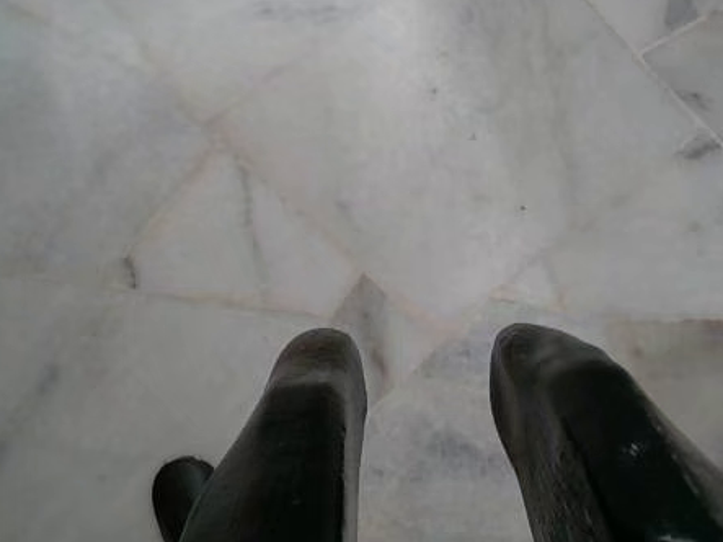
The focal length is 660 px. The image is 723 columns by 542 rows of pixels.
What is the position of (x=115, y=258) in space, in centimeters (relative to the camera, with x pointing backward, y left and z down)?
(-65.4, 24.4, -1.2)

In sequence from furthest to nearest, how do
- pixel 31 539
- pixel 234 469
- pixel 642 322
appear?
pixel 642 322
pixel 31 539
pixel 234 469

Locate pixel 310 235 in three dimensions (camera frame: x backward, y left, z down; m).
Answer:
(-0.674, 0.051, -0.035)

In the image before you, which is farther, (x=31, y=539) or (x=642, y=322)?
(x=642, y=322)

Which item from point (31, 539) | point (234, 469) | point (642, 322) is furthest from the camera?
point (642, 322)

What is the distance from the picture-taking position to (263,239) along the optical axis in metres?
0.669

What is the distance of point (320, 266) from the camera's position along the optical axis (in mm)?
670

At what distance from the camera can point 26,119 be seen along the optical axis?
668 mm

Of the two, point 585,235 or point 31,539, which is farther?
point 585,235

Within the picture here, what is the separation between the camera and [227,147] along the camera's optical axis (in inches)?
26.80

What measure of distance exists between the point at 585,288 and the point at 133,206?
1.546ft

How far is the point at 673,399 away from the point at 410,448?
11.08 inches

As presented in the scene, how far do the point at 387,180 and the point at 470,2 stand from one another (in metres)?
0.221

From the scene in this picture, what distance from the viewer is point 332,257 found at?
0.672 metres

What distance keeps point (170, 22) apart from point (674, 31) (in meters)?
0.550

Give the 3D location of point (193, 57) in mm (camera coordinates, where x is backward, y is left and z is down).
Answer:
(-692, 174, -220)

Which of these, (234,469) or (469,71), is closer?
(234,469)

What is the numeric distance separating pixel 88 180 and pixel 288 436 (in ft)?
2.173

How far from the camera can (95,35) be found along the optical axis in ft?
2.256

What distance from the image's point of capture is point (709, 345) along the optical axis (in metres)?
0.695

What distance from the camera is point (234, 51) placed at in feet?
2.287

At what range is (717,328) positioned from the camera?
699 millimetres

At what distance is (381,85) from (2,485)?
1.793ft
